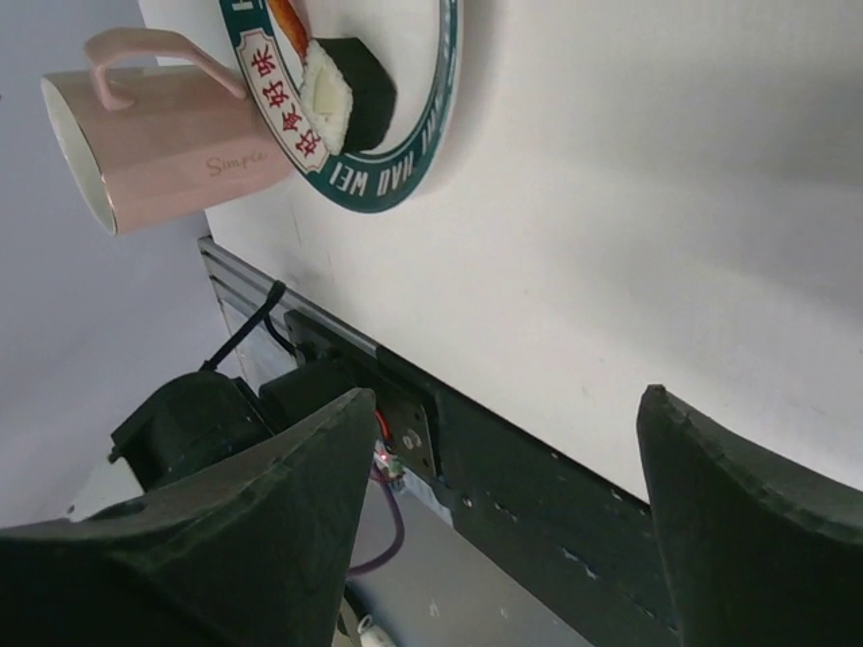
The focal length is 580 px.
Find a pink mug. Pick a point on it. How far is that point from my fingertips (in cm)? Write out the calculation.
Where the fingertips would meet: pixel (508, 398), depth ≈ 14.9 cm
Pink mug: pixel (169, 147), depth ≈ 29.9 cm
Forward = object depth - fingertip depth = 29.9 - 14.9 = 15.0 cm
Right of the fingertips ≈ -17.7 cm
Down from the fingertips ≈ -11.2 cm
Total distance = sqrt(forward^2 + right^2 + down^2) = sqrt(15.0^2 + (-17.7)^2 + (-11.2)^2) = 25.8 cm
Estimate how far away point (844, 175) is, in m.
0.150
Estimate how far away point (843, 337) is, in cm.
16.6
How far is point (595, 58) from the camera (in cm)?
18.9
